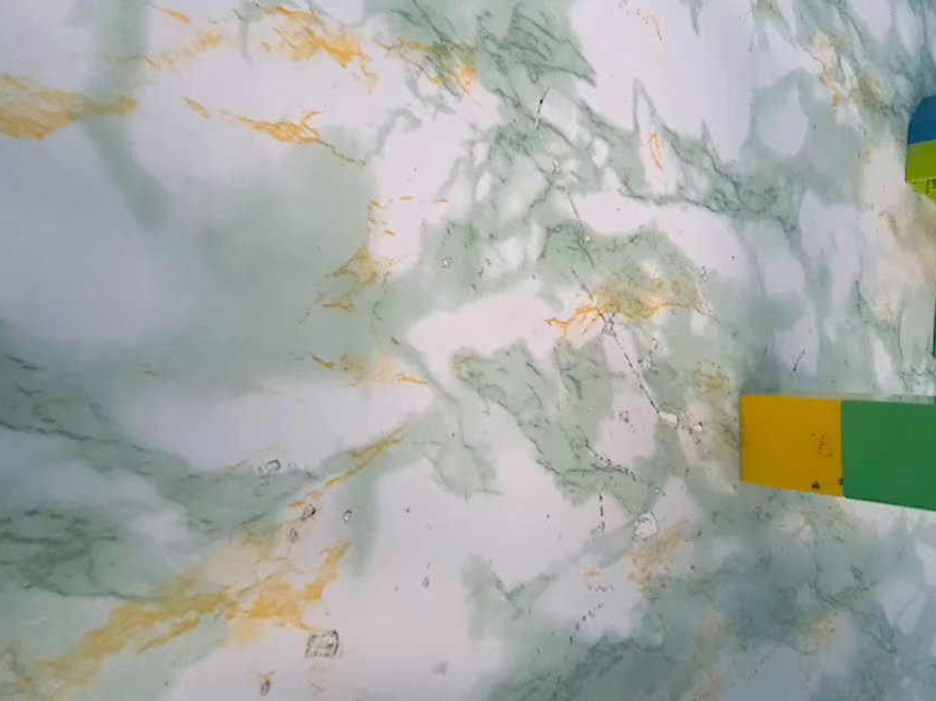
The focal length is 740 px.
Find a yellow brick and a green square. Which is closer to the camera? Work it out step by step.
Yellow brick: pixel (789, 427), depth ≈ 27.0 cm
Green square: pixel (906, 436), depth ≈ 24.0 cm
Comparison: 24.0 < 27.0
Closer to the camera: green square
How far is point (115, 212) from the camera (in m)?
0.152
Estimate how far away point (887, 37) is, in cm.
36.6
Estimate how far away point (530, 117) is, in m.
0.221
